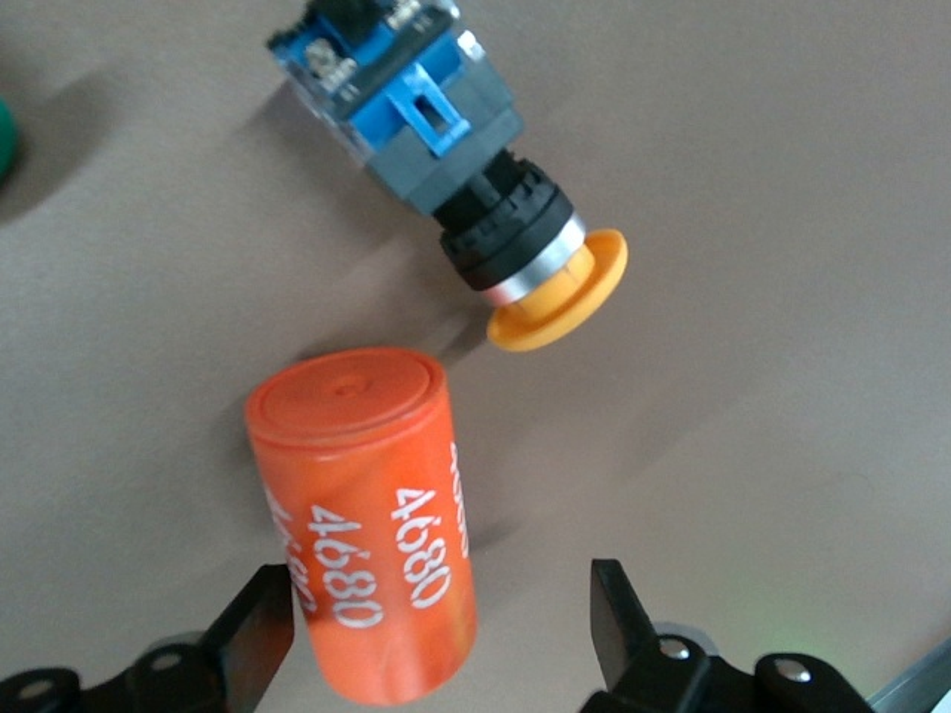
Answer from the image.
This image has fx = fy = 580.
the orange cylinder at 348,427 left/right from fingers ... 1.6 cm to the left
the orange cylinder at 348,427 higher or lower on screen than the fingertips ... higher
